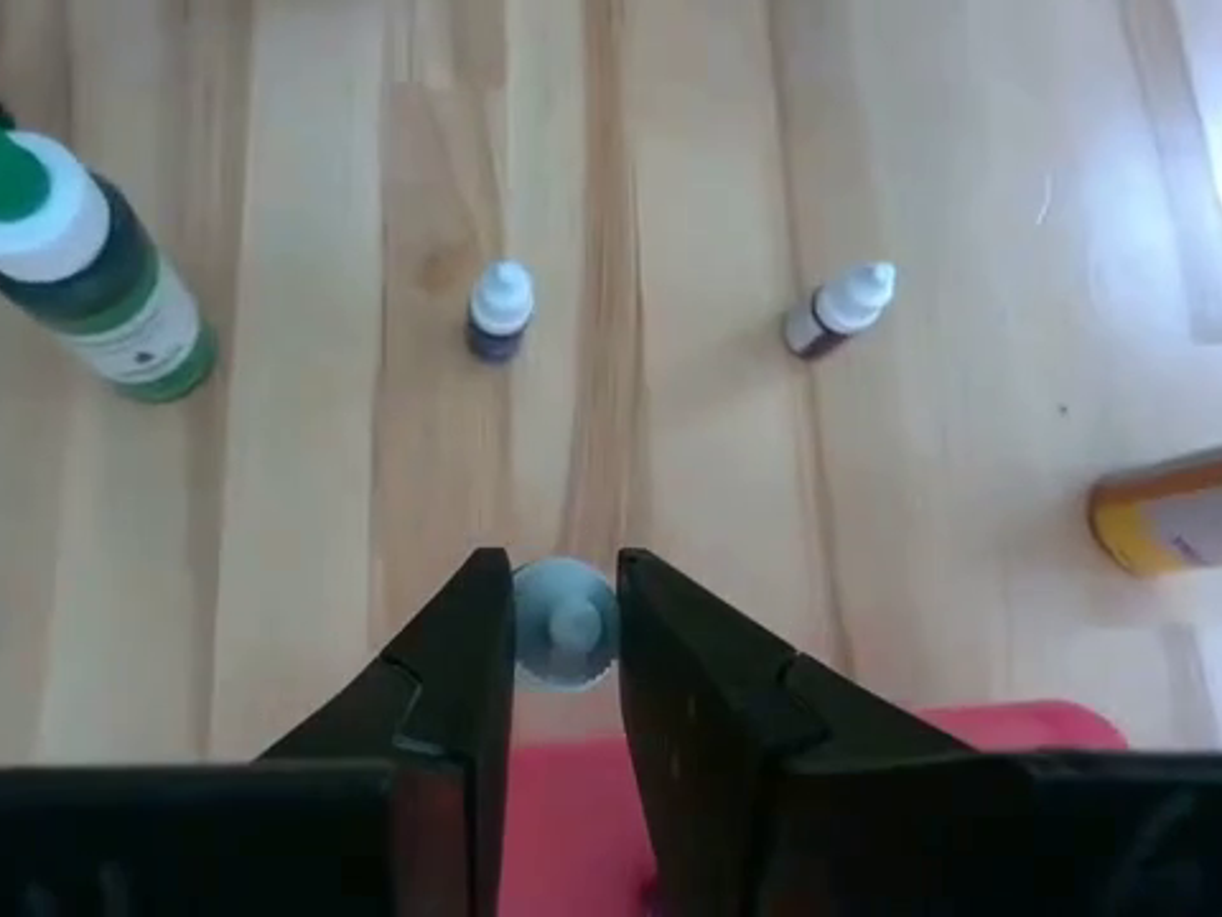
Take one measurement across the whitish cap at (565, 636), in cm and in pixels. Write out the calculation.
Real span ≈ 1.7 cm
Endpoints: (565, 559), (565, 689)
Span in pixels = 689 − 559 = 130 px
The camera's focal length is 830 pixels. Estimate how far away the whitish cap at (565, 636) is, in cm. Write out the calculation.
Depth = focal length × real span / span in pixels = 830 × 1.7 / 130 = 10.9 cm
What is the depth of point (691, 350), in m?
0.27
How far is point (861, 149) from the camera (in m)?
0.30
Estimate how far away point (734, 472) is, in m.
0.27
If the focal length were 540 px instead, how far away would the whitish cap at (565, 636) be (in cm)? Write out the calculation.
Depth = focal length × real span / span in pixels = 540 × 1.7 / 130 = 7.1 cm
